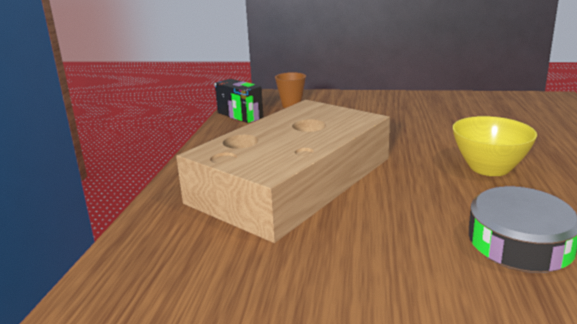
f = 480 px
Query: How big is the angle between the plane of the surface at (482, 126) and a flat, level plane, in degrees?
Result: 71 deg
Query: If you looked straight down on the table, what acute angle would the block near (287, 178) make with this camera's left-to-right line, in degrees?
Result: 51 deg
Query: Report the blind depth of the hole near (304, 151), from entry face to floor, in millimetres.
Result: 3 mm
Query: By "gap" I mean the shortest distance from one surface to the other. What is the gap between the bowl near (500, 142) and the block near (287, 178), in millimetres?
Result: 72 mm
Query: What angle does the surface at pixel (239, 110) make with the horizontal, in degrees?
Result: 90 deg
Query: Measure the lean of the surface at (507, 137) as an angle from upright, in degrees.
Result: 25 deg
